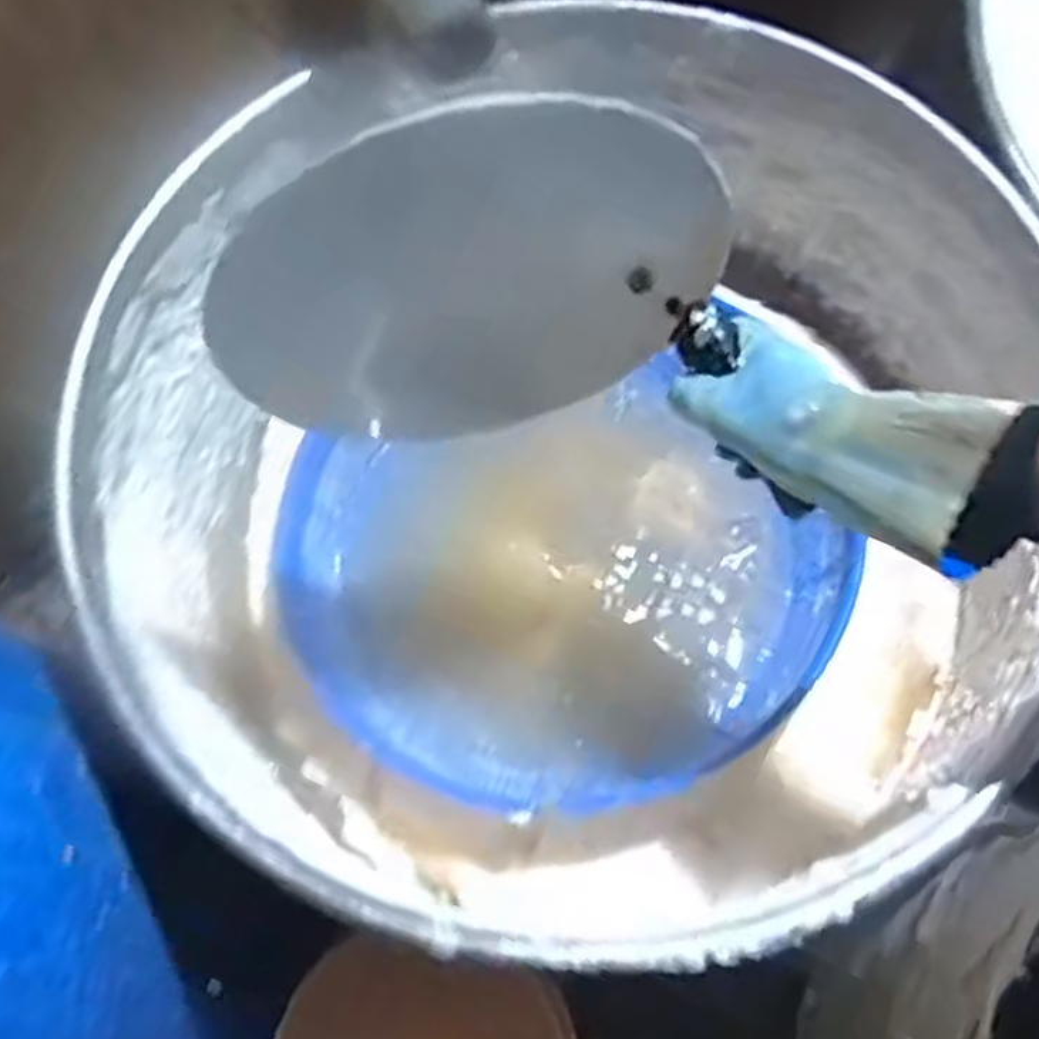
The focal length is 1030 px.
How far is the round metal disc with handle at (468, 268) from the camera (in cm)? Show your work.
Edges: (212, 352), (724, 184)
Actual size ≈ 35.4 cm
Size in pixels = √((724 − 212)² + (352 − 184)²) = 539 px
Depth = focal length × actual size / size in pixels = 1030 × 35.4 / 539 = 67.6 cm
